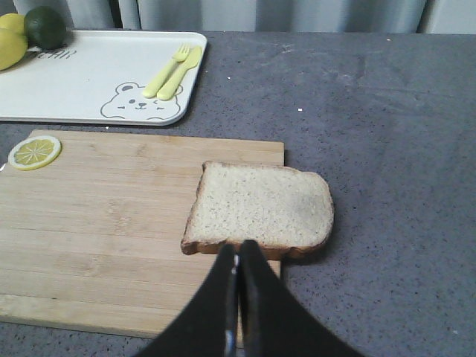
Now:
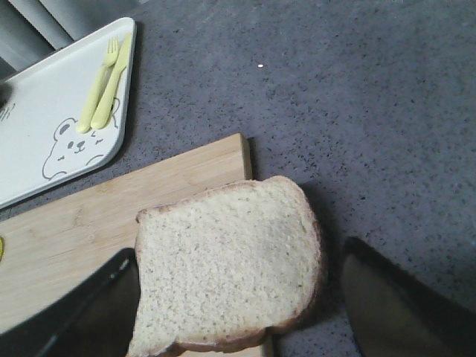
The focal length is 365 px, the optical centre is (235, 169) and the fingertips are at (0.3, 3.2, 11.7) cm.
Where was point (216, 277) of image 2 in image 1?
[261, 213]
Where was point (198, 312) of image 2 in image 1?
[246, 228]
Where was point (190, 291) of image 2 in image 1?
[241, 216]
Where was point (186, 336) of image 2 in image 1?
[235, 238]
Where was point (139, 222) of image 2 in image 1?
[205, 166]
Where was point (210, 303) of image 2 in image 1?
[255, 226]
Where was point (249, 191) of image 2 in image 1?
[291, 174]
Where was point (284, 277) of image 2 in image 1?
[307, 226]
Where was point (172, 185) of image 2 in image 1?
[226, 156]
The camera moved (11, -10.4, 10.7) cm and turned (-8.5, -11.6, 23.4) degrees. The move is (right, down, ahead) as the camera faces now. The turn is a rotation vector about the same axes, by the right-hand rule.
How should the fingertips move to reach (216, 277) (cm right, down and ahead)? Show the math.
In image 1: (261, 213)
Lens distortion: small
With the camera's turn undone = (261, 213) rotated by (8.5, 11.6, -23.4) degrees = (340, 131)
Parallax in y = 131 − 277 = -146 px
Pixels from centre = 131 − 169 = -38 px
Depth = (focal length × move down − pixels from centre × move ahead) / parallax = (365 × (-10.4) − (-38) × 10.7) / (-146) = (-3796 − (-406.6)) / (-146) = -3389.4 / (-146) = 23.2 cm
Right of the camera = (x − centre x) × depth / focal length = (216 − 235) × 23.2 / 365 = -1.2 cm
Down from the camera = (y − centre y) × depth / focal length = (277 − 169) × 23.2 / 365 = 6.9 cm
From the fingertips = (right, down, depth) − fingertips = (-1.2, 6.9, 23.2) − (0.3, 3.2, 11.7) = (-1.5, 3.7, 11.5) cm
Between the fingers? no
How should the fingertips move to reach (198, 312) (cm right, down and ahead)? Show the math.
In image 1: (246, 228)
Lens distortion: small
With the camera's turn undone = (246, 228) rotated by (8.5, 11.6, -23.4) degrees = (331, 151)
Parallax in y = 151 − 312 = -161 px
Pixels from centre = 151 − 169 = -18 px
Depth = (focal length × move down − pixels from centre × move ahead) / parallax = (365 × (-10.4) − (-18) × 10.7) / (-161) = (-3796 − (-192.6)) / (-161) = -3603.4 / (-161) = 22.4 cm
Right of the camera = (x − centre x) × depth / focal length = (198 − 235) × 22.4 / 365 = -2.3 cm
Down from the camera = (y − centre y) × depth / focal length = (312 − 169) × 22.4 / 365 = 8.8 cm
From the fingertips = (right, down, depth) − fingertips = (-2.3, 8.8, 22.4) − (0.3, 3.2, 11.7) = (-2.6, 5.6, 10.7) cm
Between the fingers? no
